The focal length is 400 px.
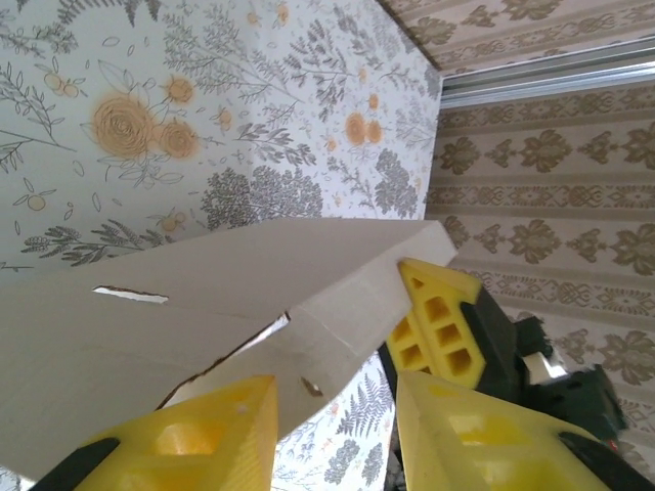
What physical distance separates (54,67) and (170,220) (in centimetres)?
12.5

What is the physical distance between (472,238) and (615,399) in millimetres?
519

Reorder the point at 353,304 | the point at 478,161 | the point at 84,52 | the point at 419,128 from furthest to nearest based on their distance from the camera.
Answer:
the point at 478,161, the point at 419,128, the point at 84,52, the point at 353,304

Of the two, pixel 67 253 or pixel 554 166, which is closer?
pixel 67 253

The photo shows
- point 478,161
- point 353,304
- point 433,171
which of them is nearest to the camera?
point 353,304

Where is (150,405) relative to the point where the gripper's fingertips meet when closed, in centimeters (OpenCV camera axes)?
(-4.8, 0.6, 0.7)

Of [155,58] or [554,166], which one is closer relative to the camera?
[155,58]

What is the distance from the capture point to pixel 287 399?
0.11 meters

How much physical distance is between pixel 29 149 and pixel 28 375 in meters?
0.18

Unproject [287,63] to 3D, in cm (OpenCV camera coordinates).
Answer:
(-4.4, -18.4, 40.0)

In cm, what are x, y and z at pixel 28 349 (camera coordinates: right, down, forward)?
(-10.3, 3.5, 13.4)

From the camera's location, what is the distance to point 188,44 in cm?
31.7

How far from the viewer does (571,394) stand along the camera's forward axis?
154mm

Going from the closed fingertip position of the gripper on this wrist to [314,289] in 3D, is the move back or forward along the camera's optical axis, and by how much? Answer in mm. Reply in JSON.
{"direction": "forward", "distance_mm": 46}

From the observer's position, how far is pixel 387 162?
0.56 metres

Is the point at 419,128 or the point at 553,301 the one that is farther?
the point at 419,128

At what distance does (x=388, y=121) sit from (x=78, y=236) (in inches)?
16.31

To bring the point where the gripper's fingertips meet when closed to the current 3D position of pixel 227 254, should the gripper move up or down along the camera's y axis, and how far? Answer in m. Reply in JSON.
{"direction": "up", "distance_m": 0.030}

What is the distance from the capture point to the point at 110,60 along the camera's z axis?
27.4cm

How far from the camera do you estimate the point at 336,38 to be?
454mm

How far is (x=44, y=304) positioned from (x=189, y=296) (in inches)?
2.65

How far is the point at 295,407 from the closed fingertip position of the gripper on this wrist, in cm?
2.0

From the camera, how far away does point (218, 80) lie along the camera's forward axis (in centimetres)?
34.2

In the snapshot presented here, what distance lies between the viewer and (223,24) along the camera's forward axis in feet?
1.12

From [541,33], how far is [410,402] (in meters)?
0.63

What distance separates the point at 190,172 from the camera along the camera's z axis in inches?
12.96

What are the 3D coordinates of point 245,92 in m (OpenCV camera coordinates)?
(-0.079, -0.141, 0.363)
